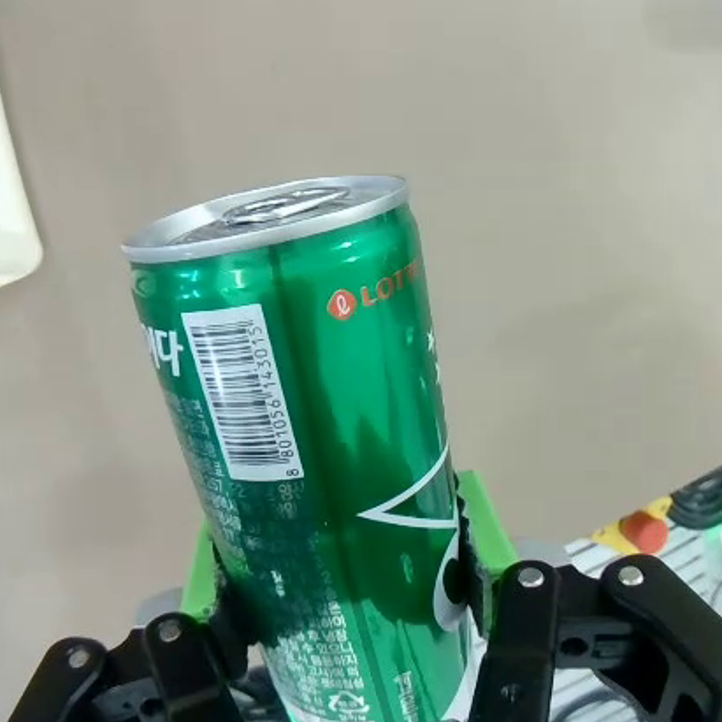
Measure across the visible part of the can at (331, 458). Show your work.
Physical size ~ 5.0 cm
Edges: (198, 488), (445, 433)
Apparent size = sqrt((445 - 198)**2 + (488 - 433)**2) = 253 px
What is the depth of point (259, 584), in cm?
12.3
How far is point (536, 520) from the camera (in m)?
0.496
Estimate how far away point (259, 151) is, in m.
0.416
